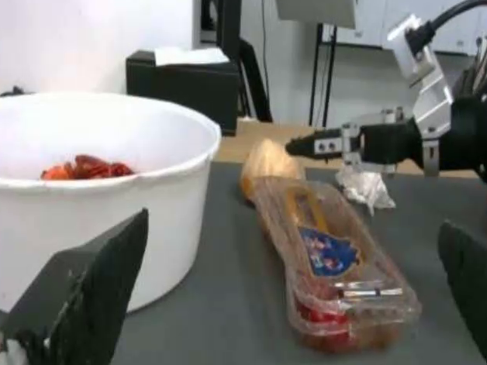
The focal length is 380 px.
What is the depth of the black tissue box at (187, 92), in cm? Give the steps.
Real span ≈ 19.5 cm
Edge pixels: (126, 84), (237, 99)
Span in pixels = √((237 − 126)² + (99 − 84)²) = 112 px
Depth = focal length × real span ÷ span in pixels = 380 × 19.5 ÷ 112 = 66.2 cm
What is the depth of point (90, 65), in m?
0.777
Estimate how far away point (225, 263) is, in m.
0.365
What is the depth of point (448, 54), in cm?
330.7
